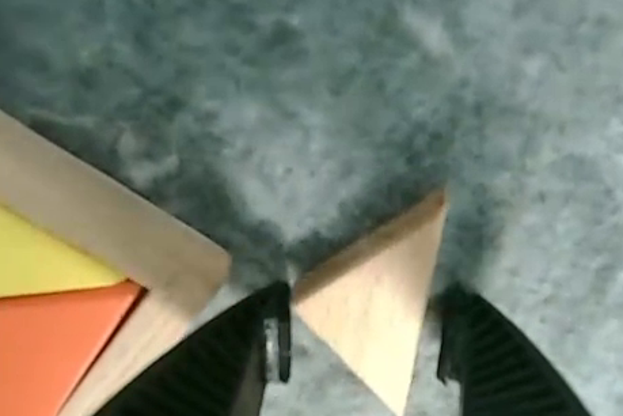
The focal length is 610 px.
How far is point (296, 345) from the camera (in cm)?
12.7
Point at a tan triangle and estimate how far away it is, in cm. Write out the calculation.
Location: (361, 302)
Opposite edges: (302, 278), (427, 305)
Span in pixels = √((427 - 302)² + (305 - 278)²) = 128 px
Physical span ≈ 2.4 cm
Distance from the camera = focal length · physical span / span in pixels = 610 · 2.4 / 128 = 11.4 cm
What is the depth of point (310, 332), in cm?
12.5
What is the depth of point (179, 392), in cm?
9.2
